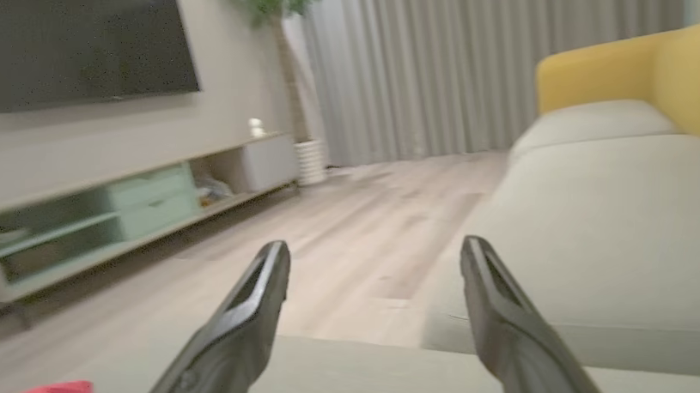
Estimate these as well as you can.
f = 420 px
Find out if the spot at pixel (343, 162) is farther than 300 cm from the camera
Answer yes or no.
yes
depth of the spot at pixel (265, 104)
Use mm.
Close to 3532 mm.
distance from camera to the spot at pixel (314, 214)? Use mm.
Depth: 2615 mm.
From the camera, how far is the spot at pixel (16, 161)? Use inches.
Its depth is about 80.4 in.
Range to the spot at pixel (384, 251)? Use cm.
Maybe 175.1 cm.
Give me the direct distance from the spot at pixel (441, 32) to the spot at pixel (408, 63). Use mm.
roughly 375 mm
